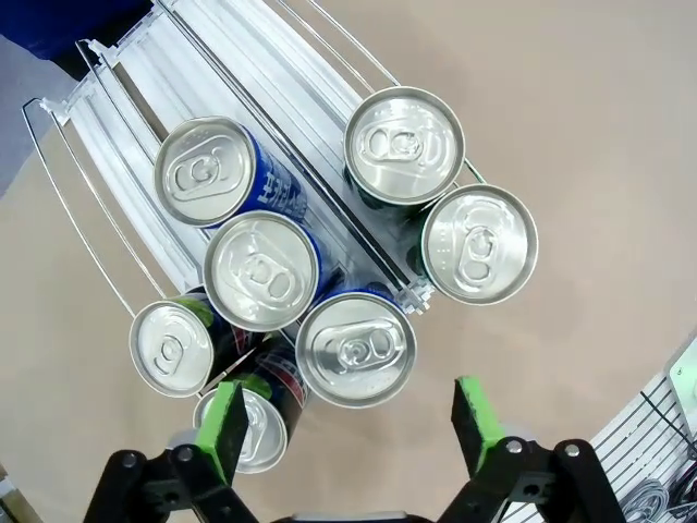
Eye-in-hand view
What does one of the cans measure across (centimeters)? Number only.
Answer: 5.1
